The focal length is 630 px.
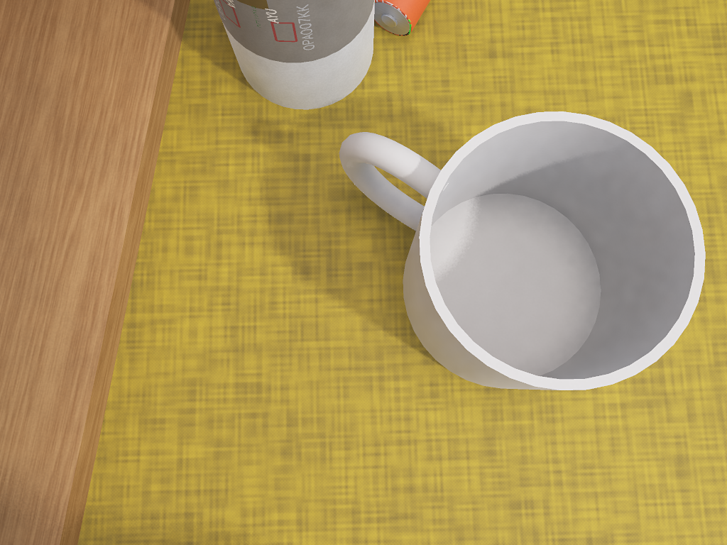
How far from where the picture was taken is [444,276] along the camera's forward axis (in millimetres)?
253

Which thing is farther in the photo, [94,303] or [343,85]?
[343,85]

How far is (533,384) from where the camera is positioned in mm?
174

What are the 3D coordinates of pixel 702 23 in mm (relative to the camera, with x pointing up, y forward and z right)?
(110, 277, 150)

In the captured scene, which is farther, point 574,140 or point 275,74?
point 275,74

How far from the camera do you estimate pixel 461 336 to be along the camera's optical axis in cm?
17.7

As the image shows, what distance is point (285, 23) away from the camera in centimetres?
20.6

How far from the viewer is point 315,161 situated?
0.266 m

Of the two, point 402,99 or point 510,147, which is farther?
point 402,99

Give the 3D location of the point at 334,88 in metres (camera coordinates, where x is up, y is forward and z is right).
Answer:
(0.076, 0.258, -0.012)

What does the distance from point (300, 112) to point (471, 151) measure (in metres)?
0.108

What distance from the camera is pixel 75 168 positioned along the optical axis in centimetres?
24.9

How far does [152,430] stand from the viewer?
24.7 centimetres

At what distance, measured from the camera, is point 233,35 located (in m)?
0.229

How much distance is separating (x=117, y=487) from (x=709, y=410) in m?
0.233

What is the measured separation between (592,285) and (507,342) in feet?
0.137

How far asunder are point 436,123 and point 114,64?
0.135 m
